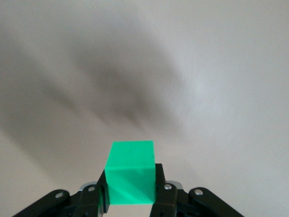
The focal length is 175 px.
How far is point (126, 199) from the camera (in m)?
0.129
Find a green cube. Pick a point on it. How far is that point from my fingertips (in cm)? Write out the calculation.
Where the fingertips would meet: pixel (134, 173), depth ≈ 16.4 cm
Green cube: pixel (131, 173), depth ≈ 12.4 cm
Ahead = object depth − fingertip depth = 12.4 − 16.4 = -4.0 cm
Right of the fingertips ≈ 0.1 cm
Down from the fingertips ≈ -1.4 cm
Distance = √(ahead² + right² + down²) = √((-4.0)² + 0.1² + (-1.4)²) = 4.2 cm
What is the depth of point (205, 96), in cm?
22.3
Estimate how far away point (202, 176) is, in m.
0.248
